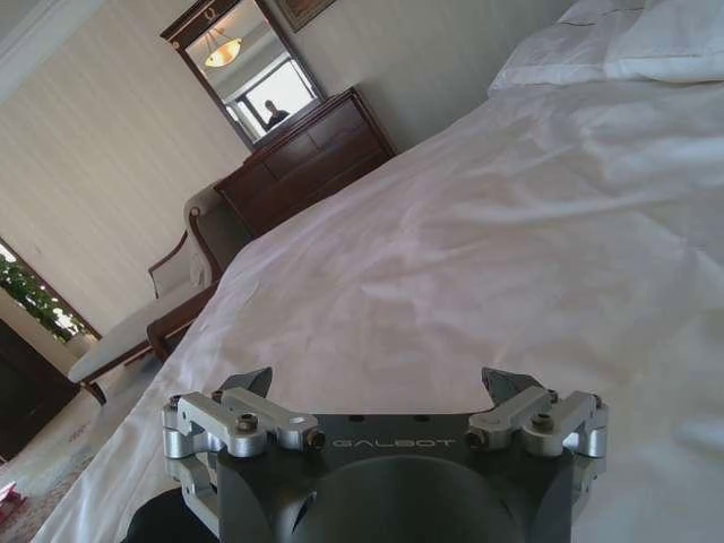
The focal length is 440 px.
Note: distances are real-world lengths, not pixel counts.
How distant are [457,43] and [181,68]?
6.470 ft

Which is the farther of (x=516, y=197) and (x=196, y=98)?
(x=196, y=98)

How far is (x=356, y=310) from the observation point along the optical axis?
0.61 meters

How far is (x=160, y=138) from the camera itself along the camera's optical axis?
3423mm

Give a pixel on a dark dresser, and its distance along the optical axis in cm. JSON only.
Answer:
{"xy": [307, 153], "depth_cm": 292.8}

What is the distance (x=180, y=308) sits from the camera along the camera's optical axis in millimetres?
1706

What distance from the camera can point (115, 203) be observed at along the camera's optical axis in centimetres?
367.2

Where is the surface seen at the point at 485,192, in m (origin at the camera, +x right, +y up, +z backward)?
(0.193, 0.124, -0.660)

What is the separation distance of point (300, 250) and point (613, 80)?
28.13 inches

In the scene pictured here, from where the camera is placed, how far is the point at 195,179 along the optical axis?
354.2cm

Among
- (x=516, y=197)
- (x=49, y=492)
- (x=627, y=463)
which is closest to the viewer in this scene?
(x=627, y=463)

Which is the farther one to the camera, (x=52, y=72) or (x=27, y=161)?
(x=27, y=161)

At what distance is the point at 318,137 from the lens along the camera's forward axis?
2.88 metres

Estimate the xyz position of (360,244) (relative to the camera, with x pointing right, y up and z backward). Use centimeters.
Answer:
(0.7, 5.9, -84.4)

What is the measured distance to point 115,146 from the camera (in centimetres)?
347.2

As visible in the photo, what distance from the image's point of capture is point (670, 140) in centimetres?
48.4

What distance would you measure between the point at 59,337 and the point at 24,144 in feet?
7.84

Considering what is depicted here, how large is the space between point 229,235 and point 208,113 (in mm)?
946
